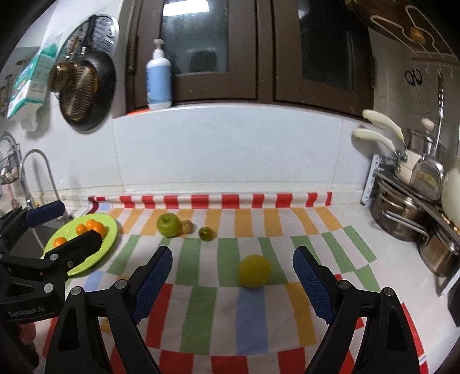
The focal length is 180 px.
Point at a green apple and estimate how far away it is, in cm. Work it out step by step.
Pixel: (168, 225)
Edge pixels: (168, 212), (168, 237)
Apparent size = 237 − 212 = 25 px
Actual size ≈ 4.9 cm
Distance from the camera = focal length × actual size / apparent size = 180 × 4.9 / 25 = 35.3 cm
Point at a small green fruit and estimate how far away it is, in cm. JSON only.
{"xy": [206, 234], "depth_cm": 32.9}
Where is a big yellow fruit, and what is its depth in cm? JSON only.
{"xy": [254, 272], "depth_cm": 22.5}
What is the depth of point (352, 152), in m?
0.401
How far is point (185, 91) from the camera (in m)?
0.385
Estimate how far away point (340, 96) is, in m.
0.384
